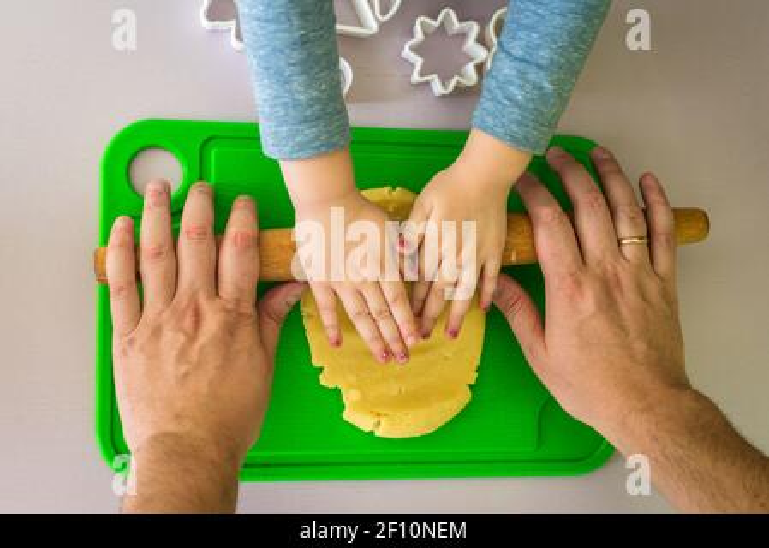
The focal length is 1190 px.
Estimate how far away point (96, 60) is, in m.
0.86
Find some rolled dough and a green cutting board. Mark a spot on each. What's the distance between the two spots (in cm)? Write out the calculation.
Rolled dough: pixel (394, 382), depth ≈ 87.6 cm
Green cutting board: pixel (297, 393), depth ≈ 87.2 cm
Difference in the image plane ≈ 7.2 cm
Depth difference = 87.6 − 87.2 = 0.4 cm
Distance = √(difference in the image plane² + depth difference²) = √(7.2² + 0.4²) = 7.2 cm
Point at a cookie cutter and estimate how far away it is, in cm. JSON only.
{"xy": [468, 48], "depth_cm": 88.7}
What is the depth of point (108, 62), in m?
0.87
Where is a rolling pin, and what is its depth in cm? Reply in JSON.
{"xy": [511, 254], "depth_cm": 84.7}
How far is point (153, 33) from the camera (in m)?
0.87
